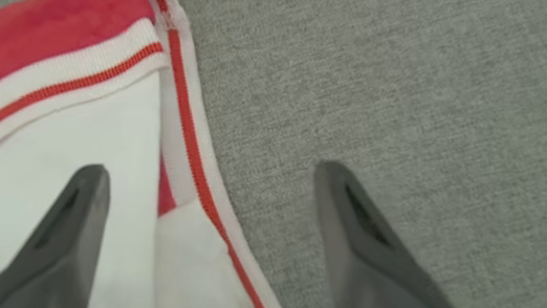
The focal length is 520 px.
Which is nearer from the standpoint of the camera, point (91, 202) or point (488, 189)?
point (91, 202)

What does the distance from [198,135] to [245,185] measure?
0.068 feet

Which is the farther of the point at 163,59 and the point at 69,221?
the point at 163,59

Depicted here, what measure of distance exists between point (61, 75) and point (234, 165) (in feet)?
0.188

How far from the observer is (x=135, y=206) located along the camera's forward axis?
13.9 cm

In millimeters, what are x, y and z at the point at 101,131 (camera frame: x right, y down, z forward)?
(-49, -6, 141)

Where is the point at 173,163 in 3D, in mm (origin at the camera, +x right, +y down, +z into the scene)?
(-30, 3, 151)

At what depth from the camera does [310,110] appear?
0.159 m

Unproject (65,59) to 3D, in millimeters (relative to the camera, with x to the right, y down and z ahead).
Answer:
(-60, -28, 142)

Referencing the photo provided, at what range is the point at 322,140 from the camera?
157mm

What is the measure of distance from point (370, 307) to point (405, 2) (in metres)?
0.116

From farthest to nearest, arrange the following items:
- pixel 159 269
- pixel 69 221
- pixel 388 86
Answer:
pixel 388 86, pixel 159 269, pixel 69 221

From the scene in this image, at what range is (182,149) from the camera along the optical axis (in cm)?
15.3

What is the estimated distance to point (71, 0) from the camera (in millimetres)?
146

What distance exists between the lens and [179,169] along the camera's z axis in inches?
5.93

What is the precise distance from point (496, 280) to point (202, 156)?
86 mm

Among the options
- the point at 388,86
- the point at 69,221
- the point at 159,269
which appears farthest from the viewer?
the point at 388,86

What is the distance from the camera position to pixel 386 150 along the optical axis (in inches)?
6.15

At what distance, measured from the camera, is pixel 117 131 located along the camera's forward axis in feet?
0.462

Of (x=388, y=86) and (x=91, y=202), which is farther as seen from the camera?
(x=388, y=86)

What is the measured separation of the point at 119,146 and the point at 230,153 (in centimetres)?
3.3

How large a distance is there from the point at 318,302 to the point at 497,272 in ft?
0.157

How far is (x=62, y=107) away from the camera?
141 millimetres
